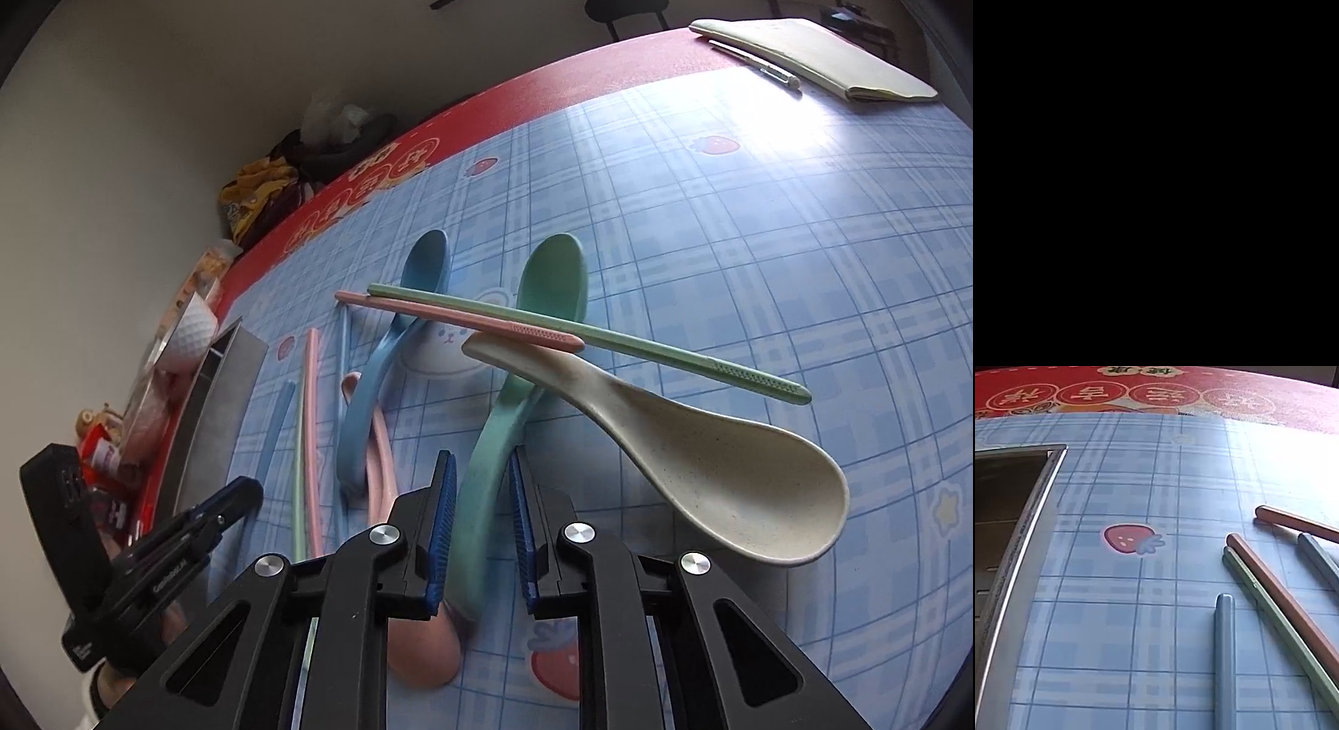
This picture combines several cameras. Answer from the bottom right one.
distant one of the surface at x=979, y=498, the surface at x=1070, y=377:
surface at x=1070, y=377
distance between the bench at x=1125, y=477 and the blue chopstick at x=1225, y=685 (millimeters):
159
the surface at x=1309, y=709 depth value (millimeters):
137
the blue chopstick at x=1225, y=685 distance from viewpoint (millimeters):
142
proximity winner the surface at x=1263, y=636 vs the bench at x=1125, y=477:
surface at x=1263, y=636
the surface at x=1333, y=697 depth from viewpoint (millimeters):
136
